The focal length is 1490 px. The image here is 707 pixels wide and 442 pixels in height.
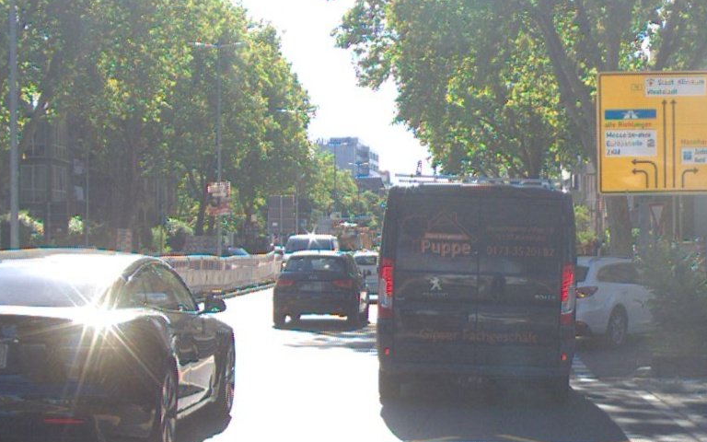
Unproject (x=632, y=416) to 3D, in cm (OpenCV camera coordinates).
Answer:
(267, 179, 1404)

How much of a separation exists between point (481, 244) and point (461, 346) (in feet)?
3.20

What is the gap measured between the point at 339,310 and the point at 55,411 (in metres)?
19.0

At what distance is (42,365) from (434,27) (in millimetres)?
32714

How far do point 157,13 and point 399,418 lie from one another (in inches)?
2449

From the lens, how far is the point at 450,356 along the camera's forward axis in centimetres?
1463

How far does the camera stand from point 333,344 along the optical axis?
77.9ft

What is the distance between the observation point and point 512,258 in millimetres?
14581

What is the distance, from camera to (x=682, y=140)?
3849 cm

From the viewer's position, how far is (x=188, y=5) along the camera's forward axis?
245 ft

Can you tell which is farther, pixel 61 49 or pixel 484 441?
pixel 61 49

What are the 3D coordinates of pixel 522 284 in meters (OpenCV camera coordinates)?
(1.66, 0.59, 14.52)

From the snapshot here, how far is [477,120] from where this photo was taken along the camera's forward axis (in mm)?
76953

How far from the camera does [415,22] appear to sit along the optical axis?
42.1 m

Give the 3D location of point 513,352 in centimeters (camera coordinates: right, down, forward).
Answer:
(157, 123, 1457)

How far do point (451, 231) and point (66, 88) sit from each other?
190ft

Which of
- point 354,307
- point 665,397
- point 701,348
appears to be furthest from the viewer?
point 354,307

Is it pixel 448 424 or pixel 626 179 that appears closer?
pixel 448 424

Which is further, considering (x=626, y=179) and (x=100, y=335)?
(x=626, y=179)

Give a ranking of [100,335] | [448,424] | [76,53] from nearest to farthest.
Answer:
1. [100,335]
2. [448,424]
3. [76,53]

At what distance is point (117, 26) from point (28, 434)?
216 feet

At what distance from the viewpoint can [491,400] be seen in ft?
51.5

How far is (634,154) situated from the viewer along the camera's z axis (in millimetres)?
38750
